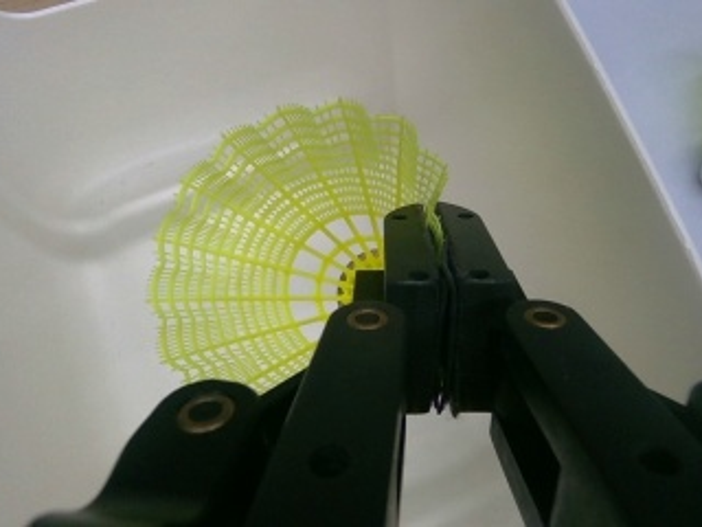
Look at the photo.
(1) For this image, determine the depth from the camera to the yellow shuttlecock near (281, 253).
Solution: 6.6 in
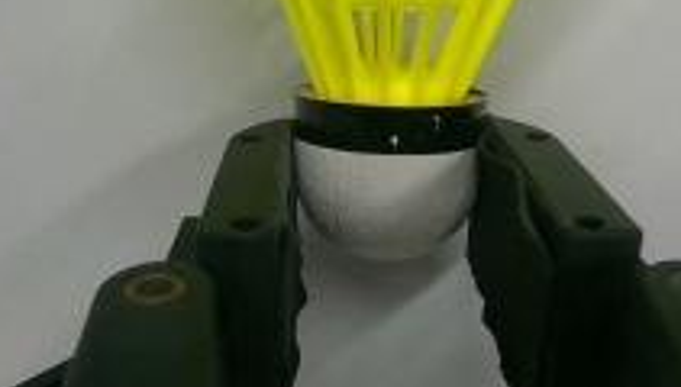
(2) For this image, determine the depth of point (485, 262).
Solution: 3.8 in
